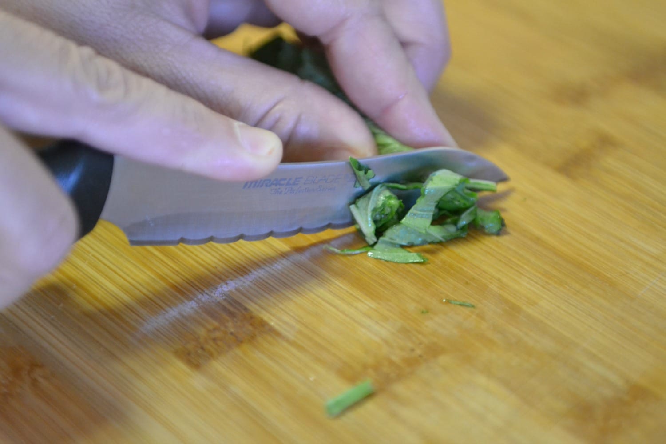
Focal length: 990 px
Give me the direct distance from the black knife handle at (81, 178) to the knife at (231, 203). approx. 5.9 cm
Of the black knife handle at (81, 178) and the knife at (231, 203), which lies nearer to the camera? the black knife handle
